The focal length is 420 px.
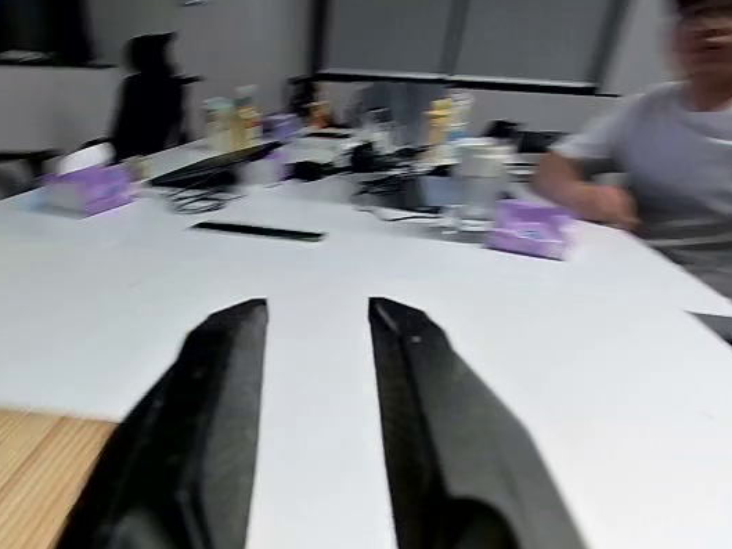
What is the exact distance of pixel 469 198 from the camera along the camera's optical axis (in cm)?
68.7

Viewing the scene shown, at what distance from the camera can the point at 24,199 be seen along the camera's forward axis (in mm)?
714

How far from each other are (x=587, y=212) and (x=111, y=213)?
2.859ft

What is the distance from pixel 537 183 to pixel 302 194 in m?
0.56

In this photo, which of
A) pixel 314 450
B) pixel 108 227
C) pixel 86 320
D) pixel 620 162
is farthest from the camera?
pixel 620 162

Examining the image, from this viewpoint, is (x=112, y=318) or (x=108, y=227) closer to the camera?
(x=112, y=318)

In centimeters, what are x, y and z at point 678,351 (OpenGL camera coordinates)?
(31.7, -8.0, -45.6)

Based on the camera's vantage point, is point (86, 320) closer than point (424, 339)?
No

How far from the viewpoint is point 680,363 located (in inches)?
17.18

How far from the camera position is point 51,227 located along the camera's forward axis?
1.997ft

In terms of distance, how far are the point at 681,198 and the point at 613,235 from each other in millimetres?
253

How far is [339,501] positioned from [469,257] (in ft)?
1.51

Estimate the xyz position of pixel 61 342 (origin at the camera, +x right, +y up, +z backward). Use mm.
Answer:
(-281, -63, -366)

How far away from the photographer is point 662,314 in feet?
1.74

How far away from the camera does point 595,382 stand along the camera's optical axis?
0.40m

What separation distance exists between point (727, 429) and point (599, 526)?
0.17 meters

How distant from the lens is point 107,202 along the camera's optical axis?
69.3 centimetres

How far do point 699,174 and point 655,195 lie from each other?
8.8 cm

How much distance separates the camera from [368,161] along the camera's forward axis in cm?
112.5

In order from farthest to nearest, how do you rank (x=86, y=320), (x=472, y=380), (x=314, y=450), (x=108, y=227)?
(x=108, y=227) → (x=86, y=320) → (x=314, y=450) → (x=472, y=380)

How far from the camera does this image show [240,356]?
0.07 metres

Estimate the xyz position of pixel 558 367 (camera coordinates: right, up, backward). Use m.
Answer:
(0.180, -0.088, -0.412)

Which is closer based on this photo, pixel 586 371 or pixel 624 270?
pixel 586 371
